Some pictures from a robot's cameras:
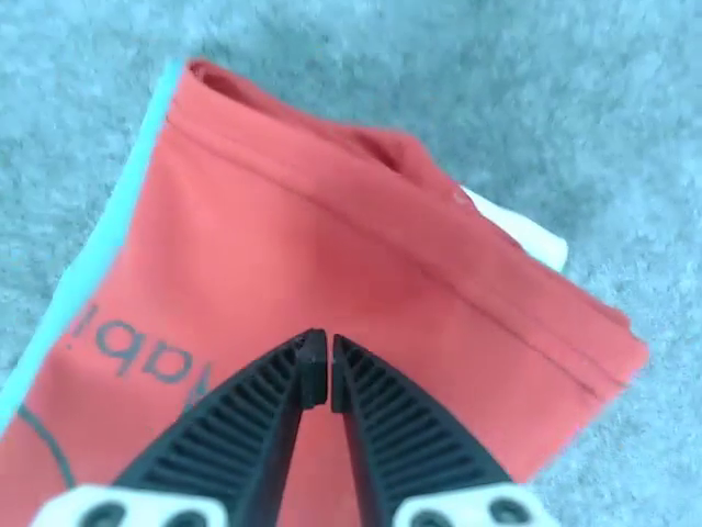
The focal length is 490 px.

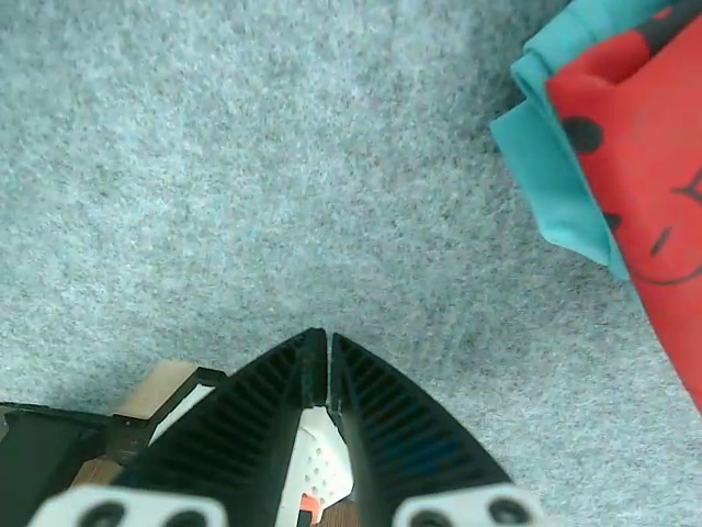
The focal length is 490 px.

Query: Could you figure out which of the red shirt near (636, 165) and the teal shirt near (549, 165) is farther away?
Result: The teal shirt
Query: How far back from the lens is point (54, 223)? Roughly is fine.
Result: Roughly 202 millimetres
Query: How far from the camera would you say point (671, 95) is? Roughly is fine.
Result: Roughly 105 millimetres
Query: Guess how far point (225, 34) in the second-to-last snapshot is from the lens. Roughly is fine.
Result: Roughly 178 millimetres
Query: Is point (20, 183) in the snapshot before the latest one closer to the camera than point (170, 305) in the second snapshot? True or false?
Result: True
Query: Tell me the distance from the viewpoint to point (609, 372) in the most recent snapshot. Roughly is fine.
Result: Roughly 223 millimetres
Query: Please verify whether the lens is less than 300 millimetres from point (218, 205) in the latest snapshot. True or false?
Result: True
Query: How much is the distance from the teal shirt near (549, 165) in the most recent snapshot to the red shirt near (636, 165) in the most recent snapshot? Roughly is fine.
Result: Roughly 25 millimetres
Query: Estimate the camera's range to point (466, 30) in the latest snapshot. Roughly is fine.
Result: Roughly 149 millimetres
